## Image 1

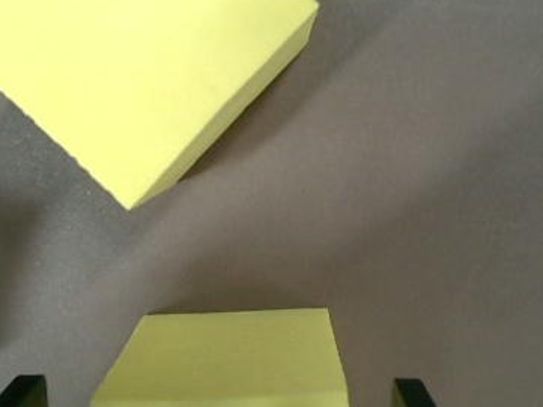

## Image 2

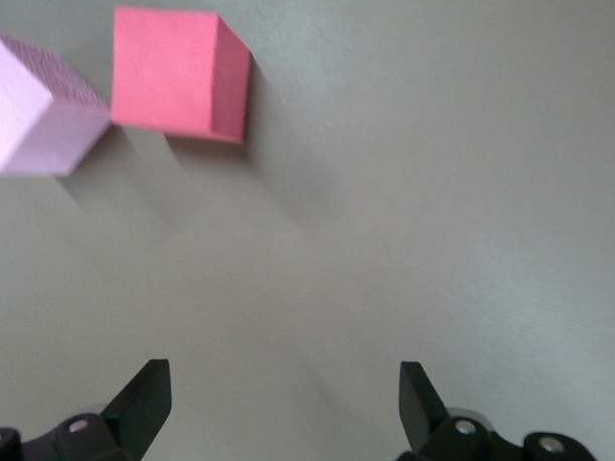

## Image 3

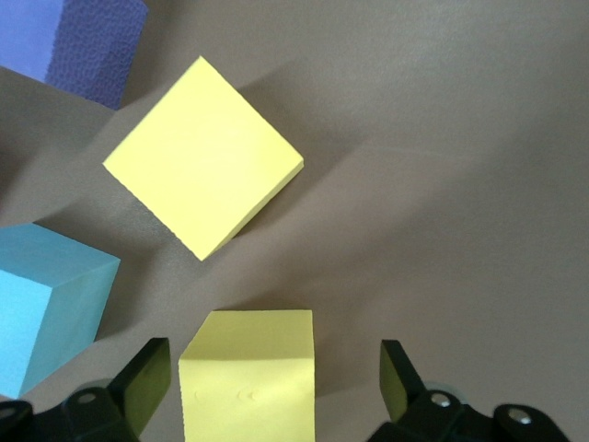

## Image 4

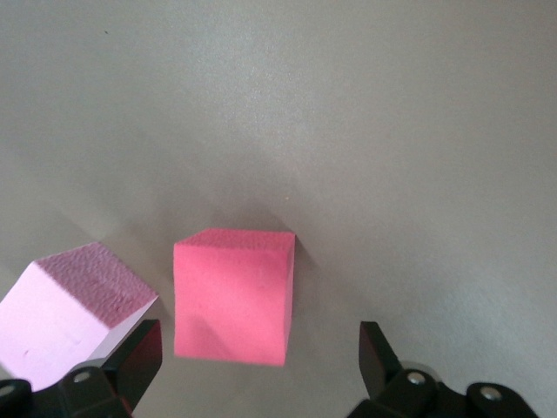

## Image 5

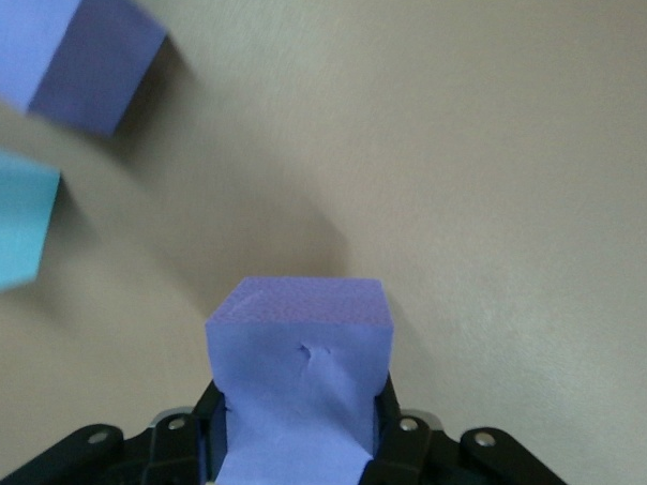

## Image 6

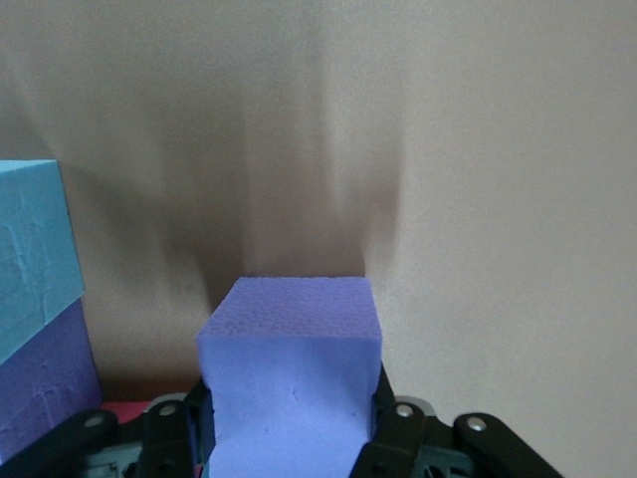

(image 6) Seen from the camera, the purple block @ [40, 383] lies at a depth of 14.6 centimetres.
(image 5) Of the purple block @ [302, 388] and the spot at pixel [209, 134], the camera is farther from the spot at pixel [209, 134].
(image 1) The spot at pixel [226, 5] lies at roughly 12.4 centimetres from the camera.
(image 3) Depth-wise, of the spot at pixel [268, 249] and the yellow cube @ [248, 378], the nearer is the yellow cube @ [248, 378].
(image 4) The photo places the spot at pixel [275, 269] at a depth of 17.1 centimetres.
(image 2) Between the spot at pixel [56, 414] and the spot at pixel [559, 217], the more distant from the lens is the spot at pixel [56, 414].
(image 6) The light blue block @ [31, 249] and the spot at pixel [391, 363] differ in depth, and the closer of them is the light blue block @ [31, 249].
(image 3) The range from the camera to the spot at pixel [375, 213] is 21.1 centimetres.
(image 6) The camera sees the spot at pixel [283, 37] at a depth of 14.5 centimetres.
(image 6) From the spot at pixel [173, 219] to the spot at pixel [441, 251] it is 12.0 centimetres.
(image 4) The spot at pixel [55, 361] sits 18.7 centimetres from the camera.
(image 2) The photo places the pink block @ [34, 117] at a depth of 22.7 centimetres.
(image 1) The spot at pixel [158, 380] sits 14.7 centimetres from the camera.
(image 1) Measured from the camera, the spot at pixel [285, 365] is 15.1 centimetres away.
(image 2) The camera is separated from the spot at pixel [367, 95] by 25.7 centimetres.
